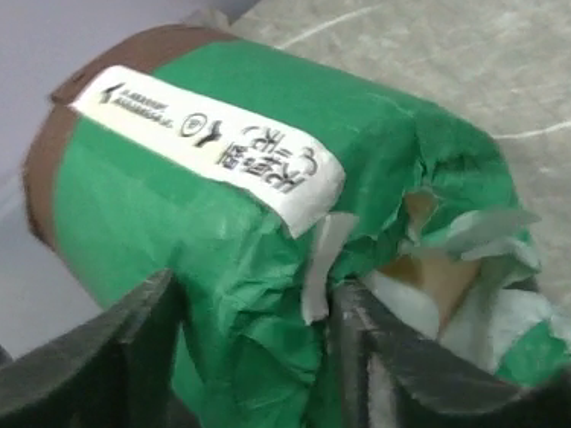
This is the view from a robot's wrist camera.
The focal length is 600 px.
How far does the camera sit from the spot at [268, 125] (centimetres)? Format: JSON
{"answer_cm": 14.3}
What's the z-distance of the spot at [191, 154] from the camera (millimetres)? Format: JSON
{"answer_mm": 147}
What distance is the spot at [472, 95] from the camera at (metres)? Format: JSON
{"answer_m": 0.232}
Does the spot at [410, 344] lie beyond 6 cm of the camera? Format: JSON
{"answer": true}
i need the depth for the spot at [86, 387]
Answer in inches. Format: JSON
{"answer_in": 3.3}
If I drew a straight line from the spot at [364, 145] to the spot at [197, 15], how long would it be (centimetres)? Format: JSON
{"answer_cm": 28.3}
